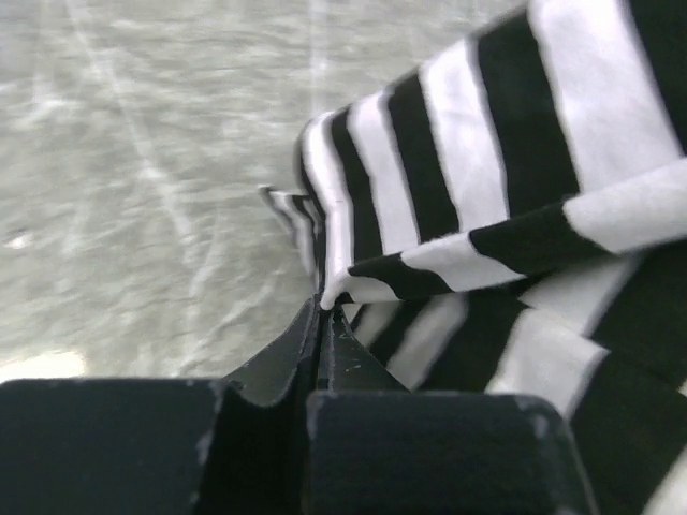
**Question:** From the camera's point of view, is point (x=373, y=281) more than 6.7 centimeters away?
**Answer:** Yes

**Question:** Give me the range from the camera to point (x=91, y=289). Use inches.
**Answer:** 10.1 inches

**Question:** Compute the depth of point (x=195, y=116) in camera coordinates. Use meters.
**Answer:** 0.316 meters

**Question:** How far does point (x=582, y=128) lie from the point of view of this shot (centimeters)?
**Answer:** 11.7 centimeters

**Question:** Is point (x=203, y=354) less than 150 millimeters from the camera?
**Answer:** No

